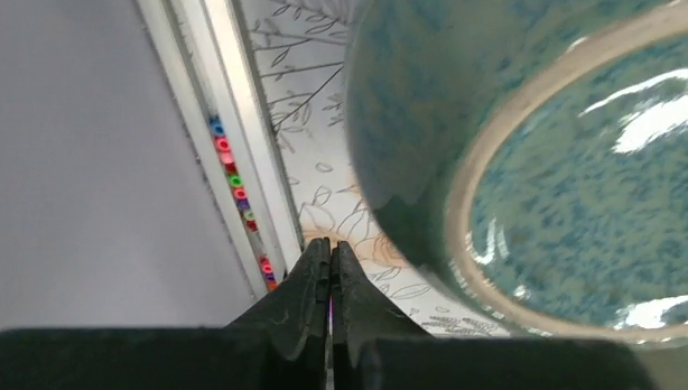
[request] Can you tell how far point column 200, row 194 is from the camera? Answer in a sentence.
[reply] Looking through the camera, point column 200, row 194 is about 26.2 cm away.
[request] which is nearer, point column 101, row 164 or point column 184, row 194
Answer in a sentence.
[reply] Of point column 101, row 164 and point column 184, row 194, the shallower in depth is point column 101, row 164.
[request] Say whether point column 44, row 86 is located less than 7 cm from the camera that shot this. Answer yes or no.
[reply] no
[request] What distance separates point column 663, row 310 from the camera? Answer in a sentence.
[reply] Point column 663, row 310 appears at a camera distance of 9.1 cm.
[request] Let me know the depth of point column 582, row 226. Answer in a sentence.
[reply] Looking through the camera, point column 582, row 226 is about 8.1 cm away.
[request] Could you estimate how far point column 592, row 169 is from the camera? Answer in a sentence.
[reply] The range from the camera to point column 592, row 169 is 7.3 cm.
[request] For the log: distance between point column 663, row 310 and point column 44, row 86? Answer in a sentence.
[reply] The actual distance between point column 663, row 310 and point column 44, row 86 is close to 18.6 cm.
